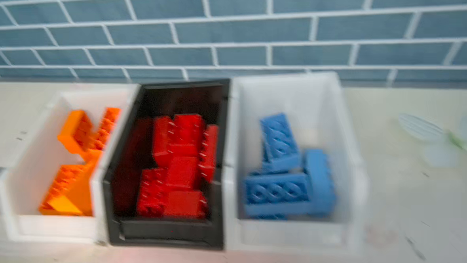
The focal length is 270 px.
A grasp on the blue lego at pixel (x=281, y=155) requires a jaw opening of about 36 mm.
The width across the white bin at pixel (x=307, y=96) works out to 124 mm.
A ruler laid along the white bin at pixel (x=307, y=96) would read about 185 mm.
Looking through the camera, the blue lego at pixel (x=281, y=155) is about 291 mm away.
